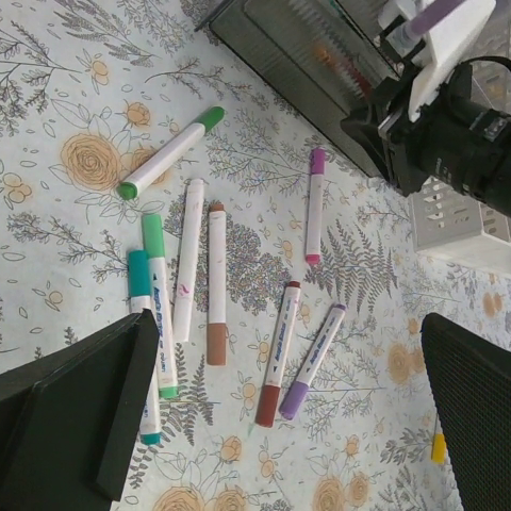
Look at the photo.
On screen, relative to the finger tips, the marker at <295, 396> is lower.
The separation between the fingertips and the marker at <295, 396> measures 24 centimeters.
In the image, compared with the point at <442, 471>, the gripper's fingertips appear higher.
